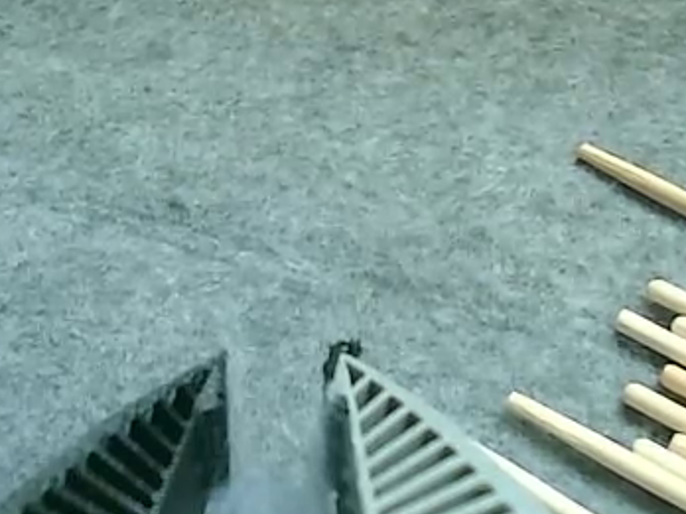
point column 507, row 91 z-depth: 27.0 cm
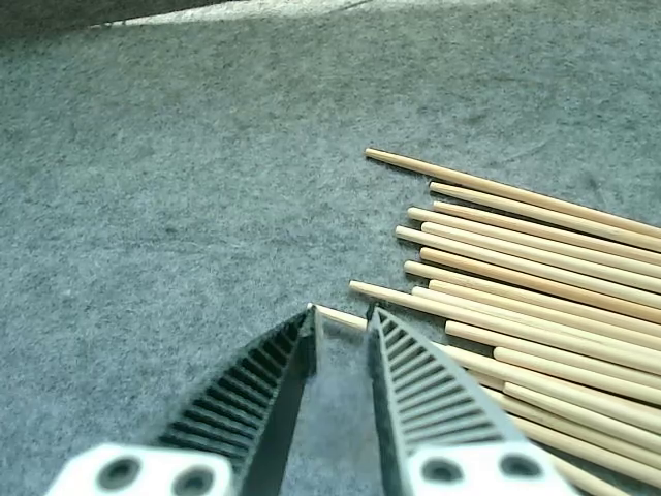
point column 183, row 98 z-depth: 30.3 cm
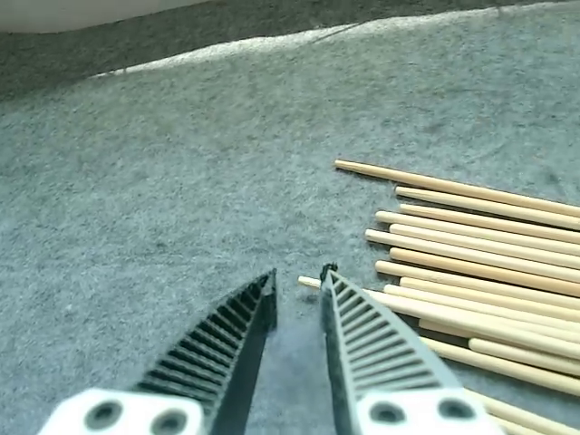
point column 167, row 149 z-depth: 29.2 cm
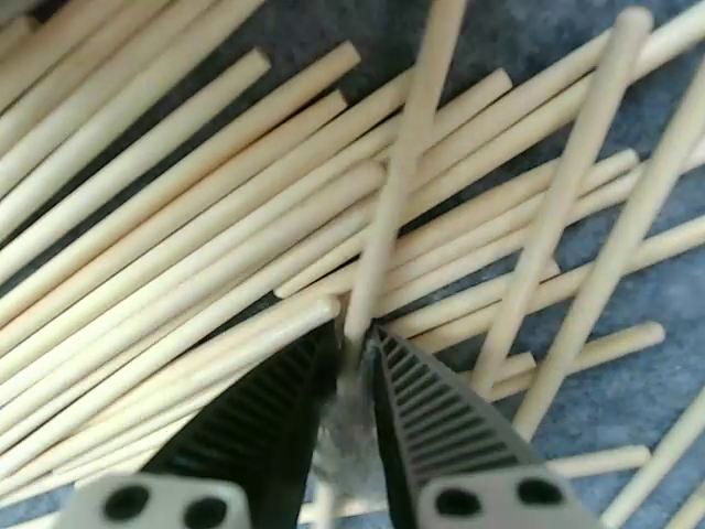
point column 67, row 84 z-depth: 9.3 cm
